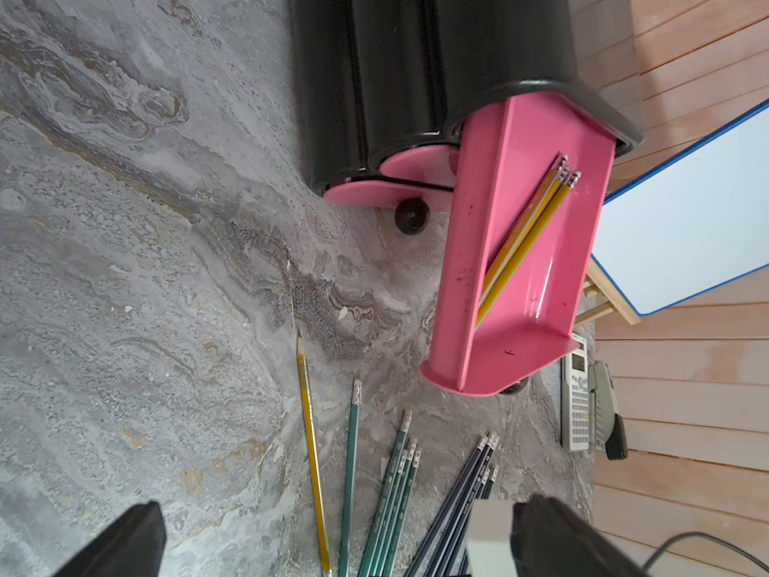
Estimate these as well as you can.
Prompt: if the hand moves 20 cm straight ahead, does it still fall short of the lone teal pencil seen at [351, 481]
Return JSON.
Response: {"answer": false}

